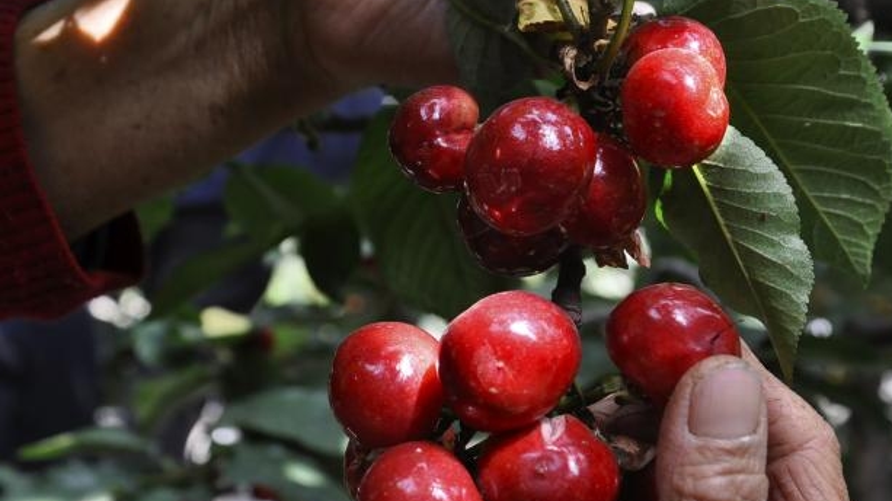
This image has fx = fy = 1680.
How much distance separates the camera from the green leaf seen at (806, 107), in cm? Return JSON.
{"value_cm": 33.6}

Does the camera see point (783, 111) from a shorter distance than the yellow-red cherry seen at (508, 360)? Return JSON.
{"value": false}

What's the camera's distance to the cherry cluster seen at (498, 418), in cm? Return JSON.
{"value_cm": 29.2}

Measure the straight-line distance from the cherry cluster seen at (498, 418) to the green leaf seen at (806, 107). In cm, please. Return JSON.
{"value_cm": 9.5}

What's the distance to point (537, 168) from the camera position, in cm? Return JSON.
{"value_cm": 29.2}

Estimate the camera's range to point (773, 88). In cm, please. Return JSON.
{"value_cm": 33.6}

